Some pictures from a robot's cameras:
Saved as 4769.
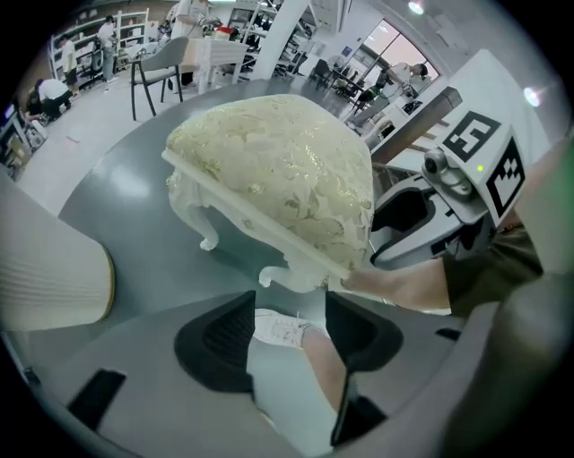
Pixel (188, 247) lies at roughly 41.0 cm from the camera.
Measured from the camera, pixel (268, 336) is 35.6 cm away.
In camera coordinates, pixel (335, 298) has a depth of 8.0 cm.
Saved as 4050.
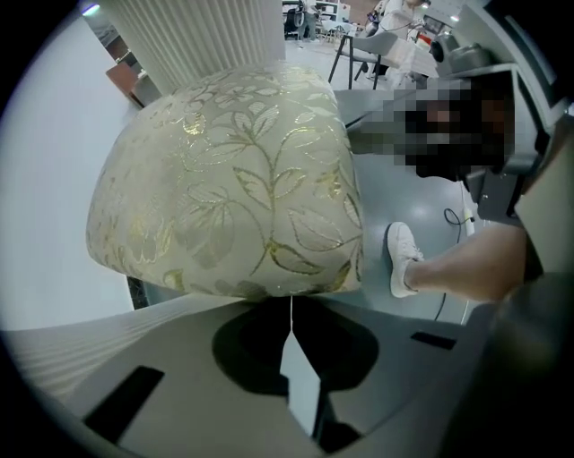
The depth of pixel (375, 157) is 54.0 cm.
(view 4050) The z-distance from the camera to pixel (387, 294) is 42.1 cm.
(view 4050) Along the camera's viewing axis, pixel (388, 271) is 44.7 cm out.
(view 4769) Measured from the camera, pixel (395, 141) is 103.4 cm away.
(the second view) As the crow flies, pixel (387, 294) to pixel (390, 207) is 35.7 cm.
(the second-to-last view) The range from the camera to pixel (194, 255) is 41.1 cm.
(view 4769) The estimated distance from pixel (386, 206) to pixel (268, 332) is 45.7 cm.
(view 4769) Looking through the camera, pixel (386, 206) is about 16.2 cm away.
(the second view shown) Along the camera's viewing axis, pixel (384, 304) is 41.2 cm out.
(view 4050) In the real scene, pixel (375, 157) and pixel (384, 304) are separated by 65.1 cm, point to point.
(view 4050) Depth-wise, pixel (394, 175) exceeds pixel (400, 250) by 8.7 cm.
